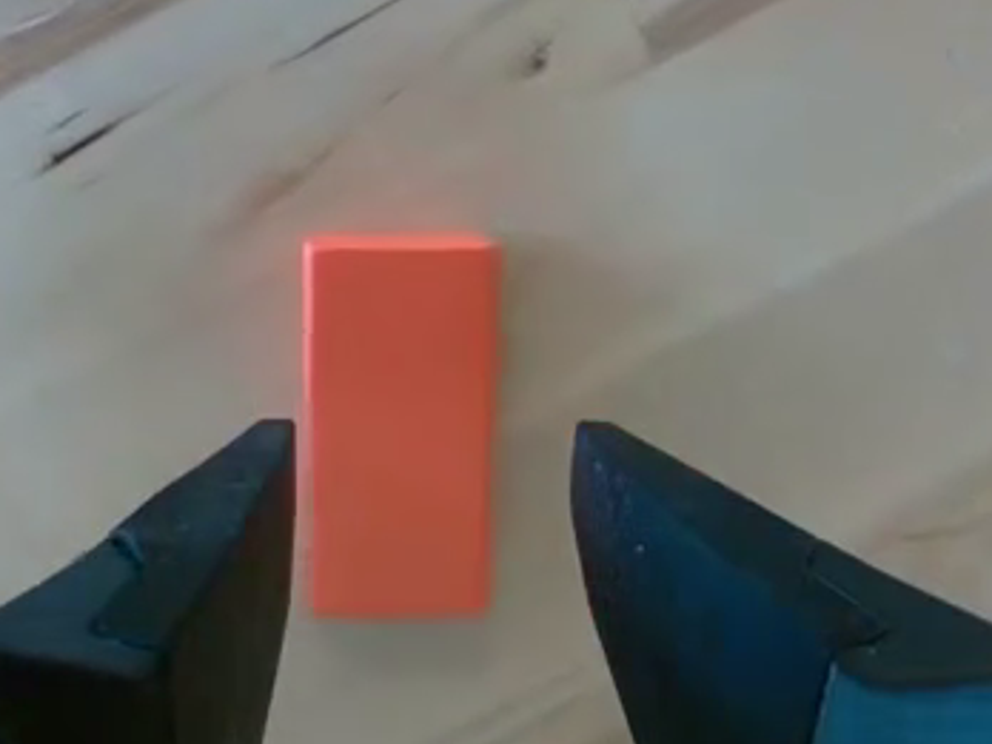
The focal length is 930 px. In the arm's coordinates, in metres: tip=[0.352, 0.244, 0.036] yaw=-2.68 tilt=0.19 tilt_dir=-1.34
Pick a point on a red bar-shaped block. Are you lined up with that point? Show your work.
Red bar-shaped block: pixel (400, 289)
Where the gripper would land: (422, 399)
Error right in the picture: about -0.004 m
Error up in the picture: about 0.017 m
Picture right, in the arm's axes = (cos(yaw), sin(yaw)) = (cos(-2.68), sin(-2.68)) = (-0.895, -0.445)
Picture up, in the arm's axes = (-sin(yaw), cos(yaw)) = (0.445, -0.895)
Move = error right * picture right + error up * picture up = -0.004 * (-0.895, -0.445) + 0.017 * (0.445, -0.895) = (0.011, -0.013) m
Target = tip + move = (0.352, 0.244) + (0.011, -0.013) = (0.363, 0.231) m
Length of the move = sqrt(0.011^2 + (-0.013)^2) = 0.017 m
Lined up (within 0.02 m)? 0.017 < 0.02, so yes
